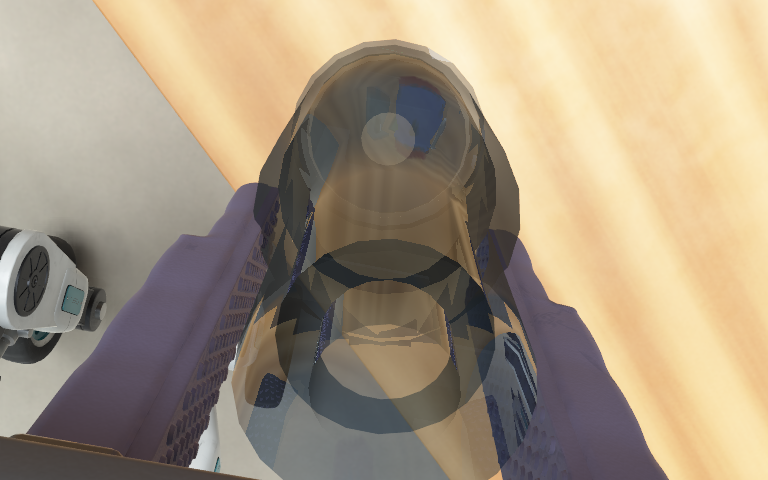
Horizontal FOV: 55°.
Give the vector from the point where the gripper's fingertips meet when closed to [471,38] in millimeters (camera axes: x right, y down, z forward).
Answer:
(55, -122, 230)

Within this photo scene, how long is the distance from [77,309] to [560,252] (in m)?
0.779

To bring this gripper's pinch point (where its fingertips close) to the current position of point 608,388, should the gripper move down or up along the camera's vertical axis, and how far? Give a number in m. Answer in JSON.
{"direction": "down", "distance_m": 0.025}

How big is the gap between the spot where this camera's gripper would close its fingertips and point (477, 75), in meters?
0.265

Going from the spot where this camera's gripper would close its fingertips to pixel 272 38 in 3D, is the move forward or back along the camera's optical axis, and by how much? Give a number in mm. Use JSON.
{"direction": "forward", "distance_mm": 232}

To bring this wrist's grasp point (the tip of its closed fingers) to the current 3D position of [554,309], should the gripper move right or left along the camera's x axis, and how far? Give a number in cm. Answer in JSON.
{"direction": "right", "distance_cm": 4.0}

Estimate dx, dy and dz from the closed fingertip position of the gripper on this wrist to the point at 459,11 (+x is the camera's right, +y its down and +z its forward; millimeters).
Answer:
(47, -137, 225)

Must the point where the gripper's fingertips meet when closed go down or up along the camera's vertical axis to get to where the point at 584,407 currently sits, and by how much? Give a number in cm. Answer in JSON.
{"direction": "down", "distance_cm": 2.6}

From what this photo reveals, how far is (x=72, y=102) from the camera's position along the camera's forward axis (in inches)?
47.11

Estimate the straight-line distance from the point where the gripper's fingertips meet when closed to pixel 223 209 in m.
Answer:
1.078

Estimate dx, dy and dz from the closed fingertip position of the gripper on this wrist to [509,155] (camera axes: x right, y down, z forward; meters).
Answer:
(0.081, -0.055, 0.252)

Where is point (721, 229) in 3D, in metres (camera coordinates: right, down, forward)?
(0.218, -0.007, 0.474)

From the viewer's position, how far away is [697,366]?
0.505 m

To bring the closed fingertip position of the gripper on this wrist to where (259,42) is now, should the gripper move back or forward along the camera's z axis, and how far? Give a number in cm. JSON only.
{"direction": "forward", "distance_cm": 23.3}

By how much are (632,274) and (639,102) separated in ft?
0.371

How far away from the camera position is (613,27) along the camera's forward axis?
1.429 ft

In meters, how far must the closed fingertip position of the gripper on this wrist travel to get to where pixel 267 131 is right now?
0.268

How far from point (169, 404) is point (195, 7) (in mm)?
377

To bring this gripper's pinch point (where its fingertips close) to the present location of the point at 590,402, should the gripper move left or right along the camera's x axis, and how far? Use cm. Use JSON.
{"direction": "right", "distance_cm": 3.8}

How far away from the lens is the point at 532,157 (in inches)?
18.14
